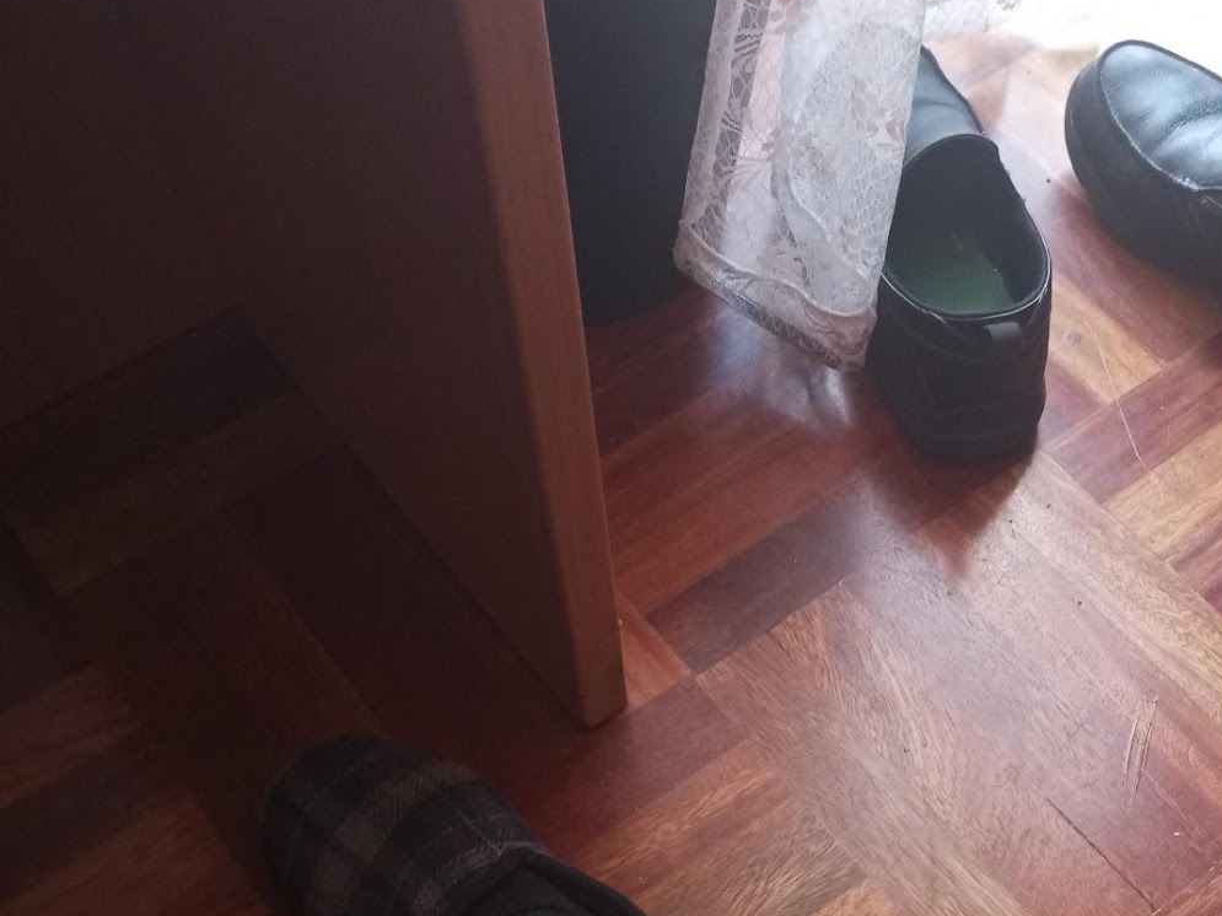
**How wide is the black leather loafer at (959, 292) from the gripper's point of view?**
8.9 cm or so.

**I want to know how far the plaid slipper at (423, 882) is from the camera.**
107.1 cm from the camera.

